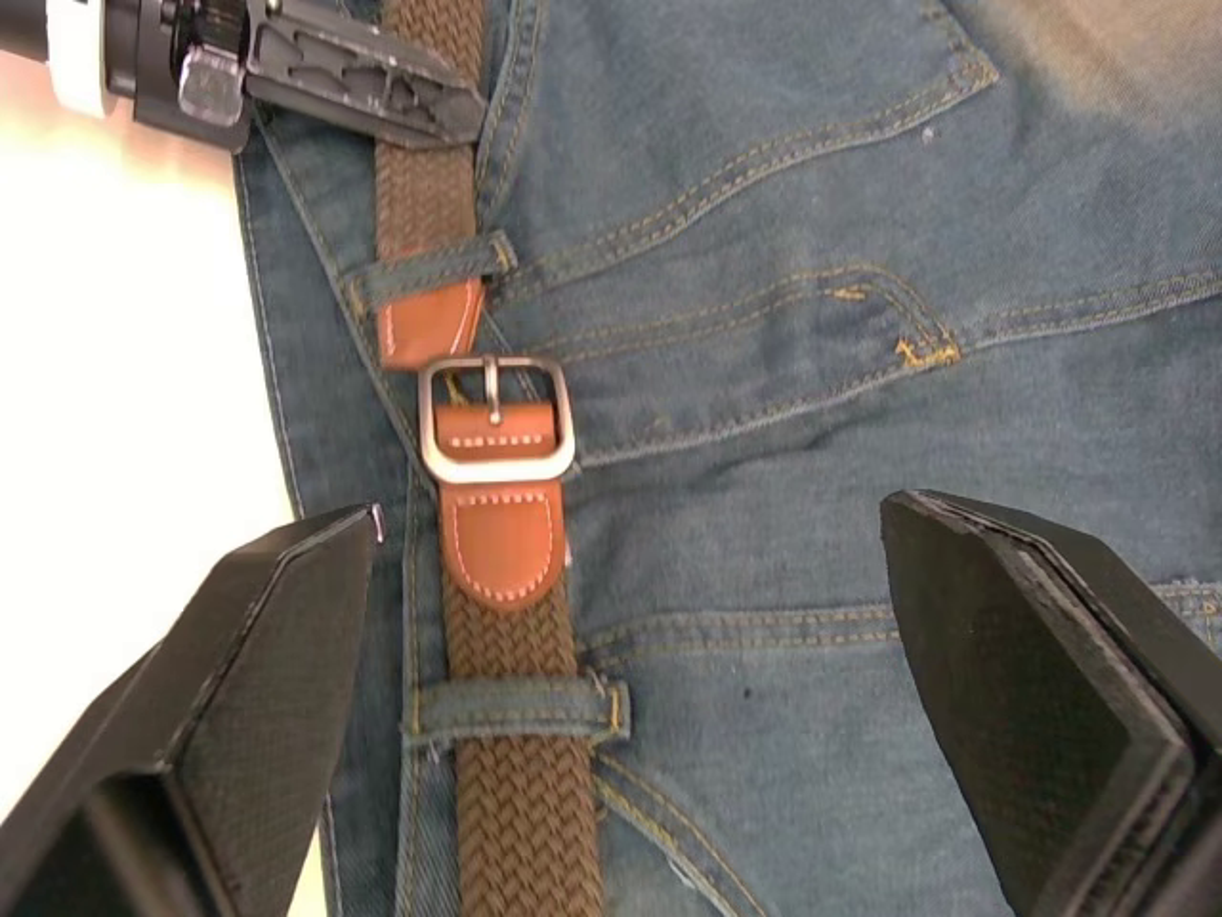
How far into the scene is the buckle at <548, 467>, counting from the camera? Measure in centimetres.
Approx. 19.3 centimetres.
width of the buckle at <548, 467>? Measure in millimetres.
Approx. 39 millimetres.
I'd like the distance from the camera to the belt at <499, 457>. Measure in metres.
Approx. 0.193 metres.
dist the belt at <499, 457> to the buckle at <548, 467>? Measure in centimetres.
Approx. 1.3 centimetres.
